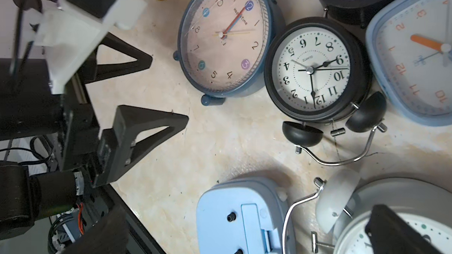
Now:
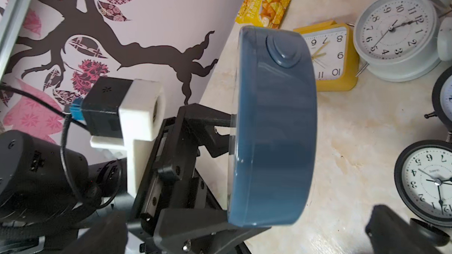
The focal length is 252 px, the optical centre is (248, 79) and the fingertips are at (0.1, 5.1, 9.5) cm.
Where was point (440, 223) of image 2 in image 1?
[312, 118]
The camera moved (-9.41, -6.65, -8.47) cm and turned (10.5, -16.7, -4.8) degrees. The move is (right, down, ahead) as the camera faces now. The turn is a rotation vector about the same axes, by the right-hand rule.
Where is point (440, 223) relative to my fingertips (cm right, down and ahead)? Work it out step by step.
Same point in image 1: (312, 118)
Lens distortion: small
Without the rotation = (312, 118) rotated by (-10.5, 16.7, 4.8) degrees = (399, 186)
Disparity in x = 399 - 440 = -41 px
Pixels from centre = 399 - 248 = 151 px
Depth = (focal length * move right - pixels from centre * move ahead) / disparity = (252 * (-9.41) - 151 * (-8.47)) / (-41) = (-2371.32 - (-1278.97)) / (-41) = -1092.35 / (-41) = 26.6 cm
Right of the camera ~ 20.4 cm
Down from the camera ~ 14.2 cm
Offset = (right, down, depth) - fingertips = (20.4, 14.2, 26.6) - (0.1, 5.1, 9.5) = (20.3, 9.1, 17.1) cm
Between the fingers? no
